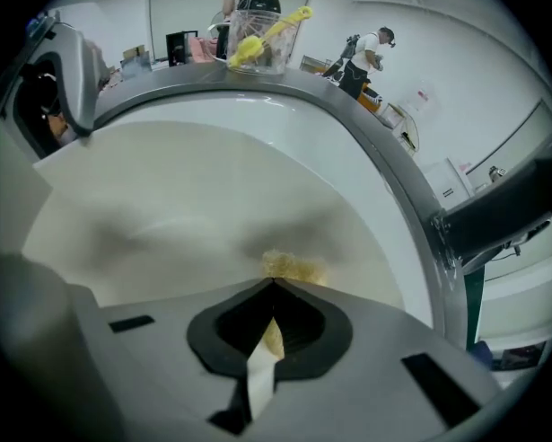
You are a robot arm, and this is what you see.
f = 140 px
Q1. How far is the spot at x=154, y=202 from where the picture was taken? Roughly is fine. Don't use digits.
A1. Eleven centimetres

Q2. Could you estimate how far the spot at x=178, y=104 is from the camera? Roughly is fine. Don't use digits.
A2. Ten centimetres

Q3. How far does the camera sit from the spot at x=203, y=112? Roughly is fine. Don't use digits.
A3. Twelve centimetres

Q4. Which is closer: the spot at x=389, y=232, the spot at x=272, y=235?
A4. The spot at x=389, y=232

